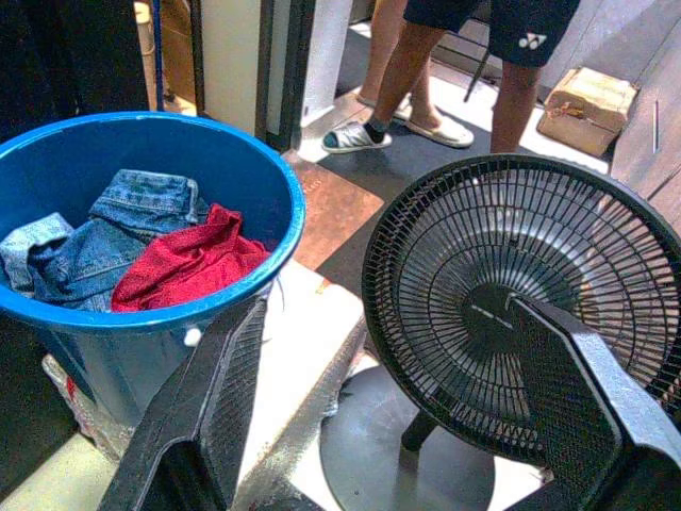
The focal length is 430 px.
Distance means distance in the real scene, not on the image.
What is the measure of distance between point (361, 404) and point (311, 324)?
23.9 centimetres

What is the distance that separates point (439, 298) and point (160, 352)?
0.983ft

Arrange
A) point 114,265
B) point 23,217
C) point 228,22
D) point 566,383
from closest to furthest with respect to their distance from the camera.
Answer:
point 566,383, point 23,217, point 114,265, point 228,22

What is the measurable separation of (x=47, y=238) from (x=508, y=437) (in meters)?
0.55

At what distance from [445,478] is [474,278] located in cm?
50.7

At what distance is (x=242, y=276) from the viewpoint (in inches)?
20.51

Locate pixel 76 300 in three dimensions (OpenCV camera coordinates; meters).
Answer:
(-0.302, 0.054, 0.498)

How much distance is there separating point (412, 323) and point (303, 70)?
0.97 metres

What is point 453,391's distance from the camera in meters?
0.54

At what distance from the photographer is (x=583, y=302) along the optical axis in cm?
41.5

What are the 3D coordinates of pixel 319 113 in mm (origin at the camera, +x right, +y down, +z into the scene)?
(-69, -471, 1467)

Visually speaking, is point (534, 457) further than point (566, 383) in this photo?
Yes

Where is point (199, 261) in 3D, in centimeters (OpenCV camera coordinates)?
(-17.2, 1.0, 53.1)

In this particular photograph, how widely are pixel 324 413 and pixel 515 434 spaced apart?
1.195ft

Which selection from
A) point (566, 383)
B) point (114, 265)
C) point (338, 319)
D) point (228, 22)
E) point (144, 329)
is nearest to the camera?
point (566, 383)

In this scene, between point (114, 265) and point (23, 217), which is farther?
point (114, 265)

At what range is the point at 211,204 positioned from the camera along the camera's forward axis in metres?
0.59

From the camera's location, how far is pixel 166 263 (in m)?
0.52

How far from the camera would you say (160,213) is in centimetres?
52.8

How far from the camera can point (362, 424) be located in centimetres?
83.0

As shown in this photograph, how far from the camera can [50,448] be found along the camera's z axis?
73.4 cm

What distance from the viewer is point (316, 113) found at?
4.744 ft

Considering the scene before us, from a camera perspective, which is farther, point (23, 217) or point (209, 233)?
point (209, 233)
